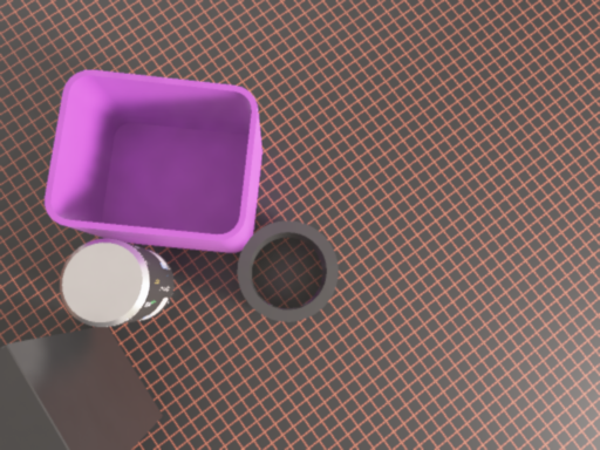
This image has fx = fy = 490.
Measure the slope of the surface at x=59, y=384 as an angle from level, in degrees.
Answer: 90
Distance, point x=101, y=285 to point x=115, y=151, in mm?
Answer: 182
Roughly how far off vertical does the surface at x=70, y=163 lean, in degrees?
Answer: 0
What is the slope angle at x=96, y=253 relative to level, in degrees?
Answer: 0
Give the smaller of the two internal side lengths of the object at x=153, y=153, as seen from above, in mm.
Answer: 126
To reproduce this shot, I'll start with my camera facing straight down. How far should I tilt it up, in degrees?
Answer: 8
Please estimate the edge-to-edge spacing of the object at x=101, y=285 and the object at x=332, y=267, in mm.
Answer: 70
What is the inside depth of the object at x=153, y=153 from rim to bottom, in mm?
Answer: 118
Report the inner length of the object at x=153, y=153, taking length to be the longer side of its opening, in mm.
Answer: 156
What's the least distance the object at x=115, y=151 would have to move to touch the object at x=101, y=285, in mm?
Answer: 6
